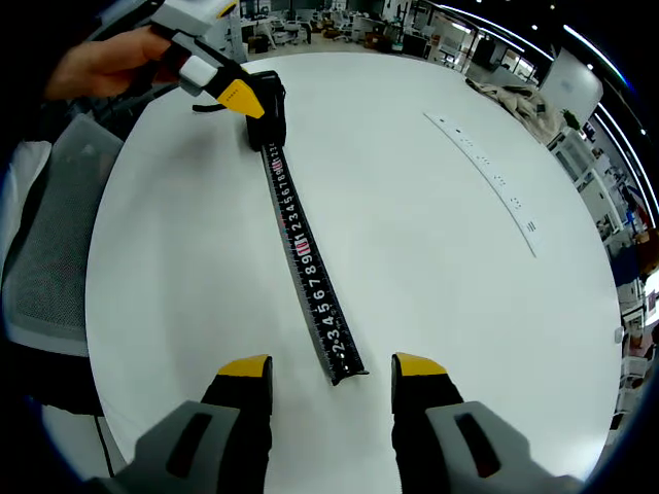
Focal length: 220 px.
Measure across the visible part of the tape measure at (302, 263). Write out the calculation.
True size ~ 2.5 cm
Opposite edges: (290, 268), (320, 257)
Size in the image = sqrt((320 - 290)**2 + (268 - 257)**2) = 32 px
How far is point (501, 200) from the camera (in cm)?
23.3
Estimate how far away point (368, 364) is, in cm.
14.6
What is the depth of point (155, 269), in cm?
16.0
